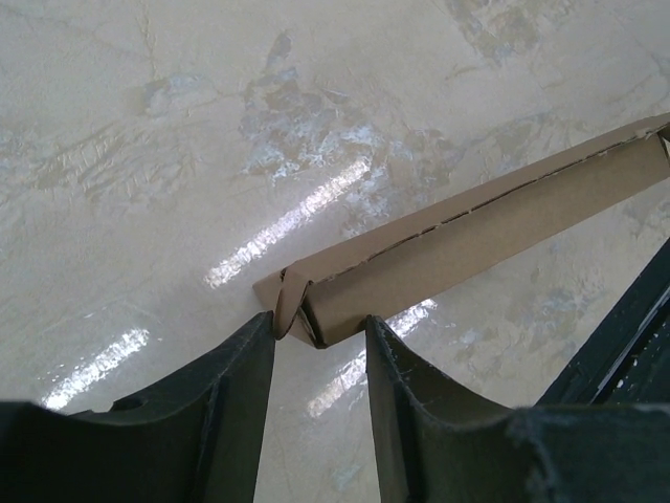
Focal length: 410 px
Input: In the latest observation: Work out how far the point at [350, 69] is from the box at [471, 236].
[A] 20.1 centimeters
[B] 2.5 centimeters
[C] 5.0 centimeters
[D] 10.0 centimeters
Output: A
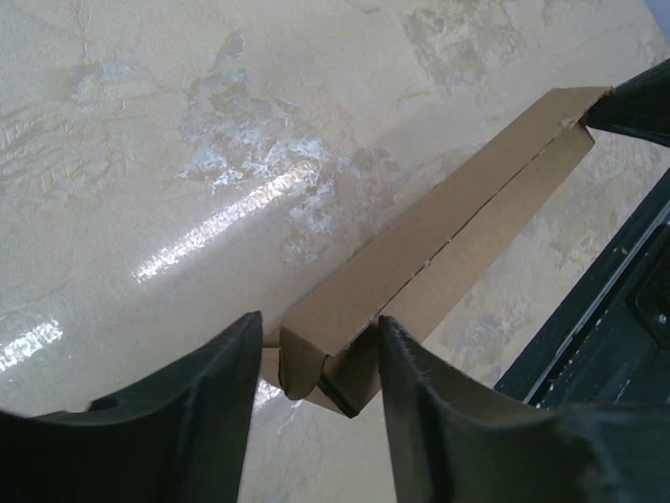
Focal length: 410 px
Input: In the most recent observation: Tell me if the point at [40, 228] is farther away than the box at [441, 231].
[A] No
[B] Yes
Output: B
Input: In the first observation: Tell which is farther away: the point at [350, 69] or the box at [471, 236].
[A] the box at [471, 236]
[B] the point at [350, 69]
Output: B
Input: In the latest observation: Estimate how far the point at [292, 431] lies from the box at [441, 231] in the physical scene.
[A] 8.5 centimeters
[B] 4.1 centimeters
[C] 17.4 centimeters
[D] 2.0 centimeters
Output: C
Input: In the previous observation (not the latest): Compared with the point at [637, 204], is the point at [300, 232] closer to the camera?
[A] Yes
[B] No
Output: A
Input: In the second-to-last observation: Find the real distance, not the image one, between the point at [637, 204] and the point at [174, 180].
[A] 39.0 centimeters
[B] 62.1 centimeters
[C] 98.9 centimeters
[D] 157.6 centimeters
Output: A
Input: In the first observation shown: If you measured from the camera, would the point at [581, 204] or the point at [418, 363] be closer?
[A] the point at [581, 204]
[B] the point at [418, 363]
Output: B
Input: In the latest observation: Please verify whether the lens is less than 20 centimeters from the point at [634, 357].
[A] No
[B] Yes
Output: A
